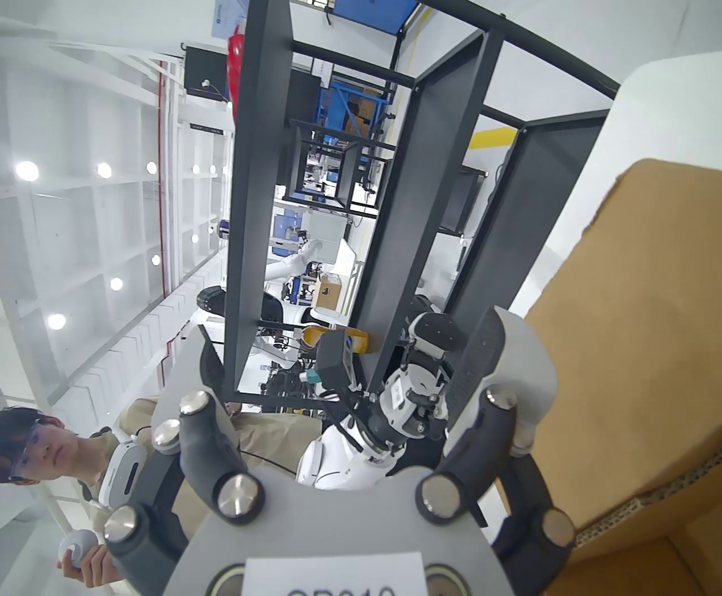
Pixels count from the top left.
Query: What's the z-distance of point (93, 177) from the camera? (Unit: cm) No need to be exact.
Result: About 361 cm from the camera.
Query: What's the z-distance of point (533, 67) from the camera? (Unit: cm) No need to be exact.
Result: About 124 cm from the camera.
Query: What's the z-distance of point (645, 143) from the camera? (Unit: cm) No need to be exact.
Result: About 26 cm from the camera.
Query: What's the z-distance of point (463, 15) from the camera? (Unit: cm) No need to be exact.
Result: About 37 cm from the camera.
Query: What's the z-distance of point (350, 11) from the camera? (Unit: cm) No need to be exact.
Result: About 295 cm from the camera.
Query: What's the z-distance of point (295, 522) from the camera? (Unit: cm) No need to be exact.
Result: About 5 cm from the camera.
